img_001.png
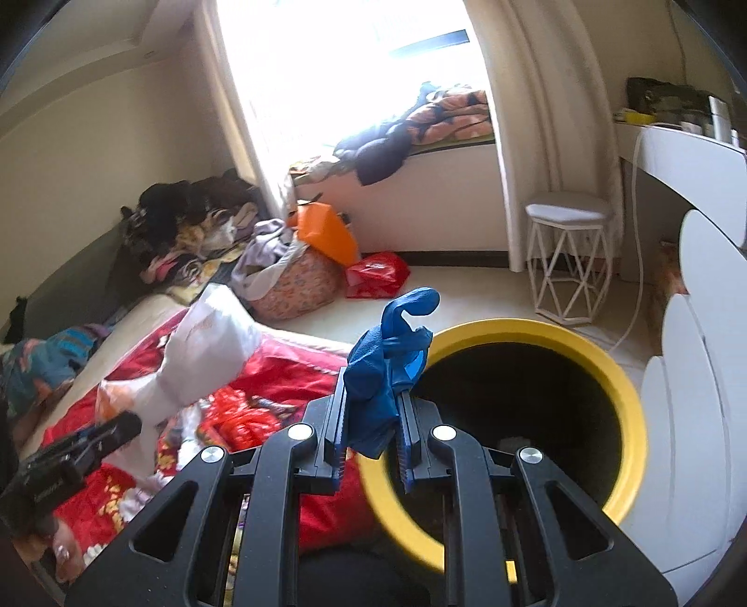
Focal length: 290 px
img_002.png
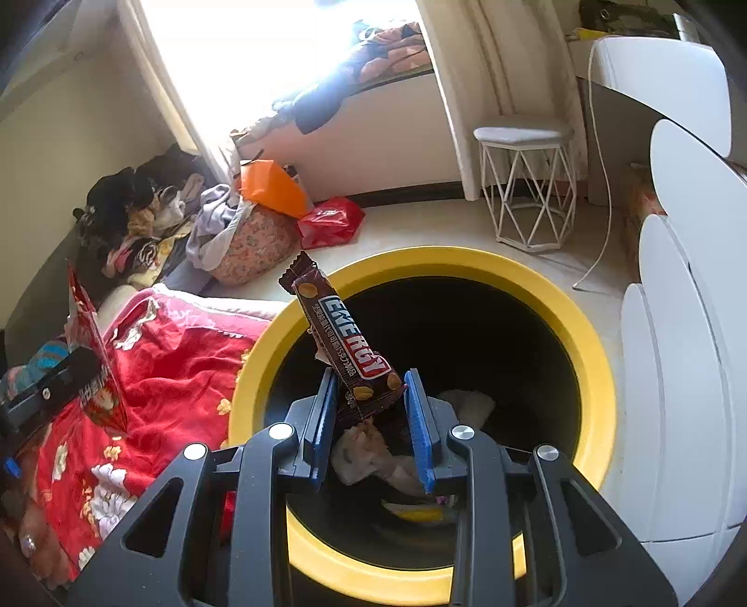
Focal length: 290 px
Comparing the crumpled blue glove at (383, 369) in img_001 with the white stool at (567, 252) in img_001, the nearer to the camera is the crumpled blue glove.
